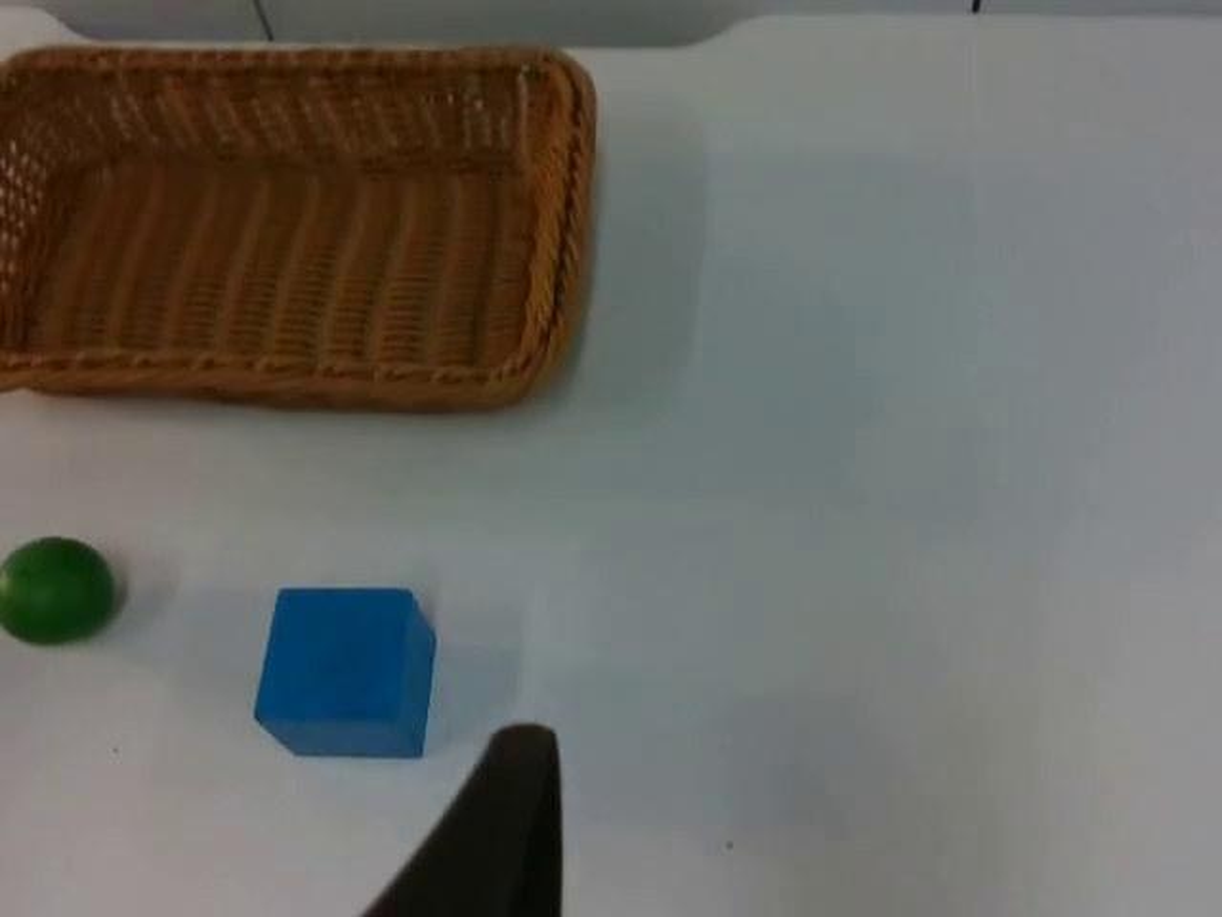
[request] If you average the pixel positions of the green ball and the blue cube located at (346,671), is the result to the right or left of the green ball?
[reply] Right.
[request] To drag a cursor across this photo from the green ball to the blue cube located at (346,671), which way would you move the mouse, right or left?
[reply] Right.
